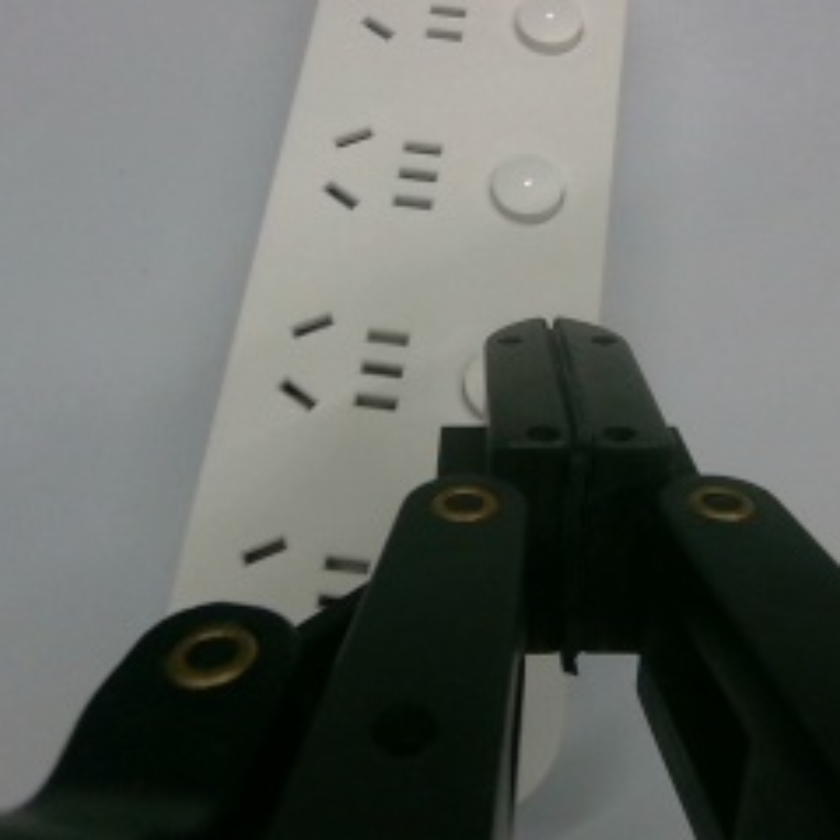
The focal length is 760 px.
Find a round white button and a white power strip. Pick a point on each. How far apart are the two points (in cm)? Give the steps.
Round white button: pixel (526, 180), depth ≈ 15.2 cm
White power strip: pixel (432, 236), depth ≈ 15.0 cm
Gap across the image ≈ 2.2 cm
Depth gap = 15.2 - 15.0 = 0.2 cm
Distance = √(gap across the image² + depth gap²) = √(2.2² + 0.2²) = 2.2 cm
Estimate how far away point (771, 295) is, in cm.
18.5
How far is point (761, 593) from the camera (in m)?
0.065
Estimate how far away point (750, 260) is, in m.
0.187
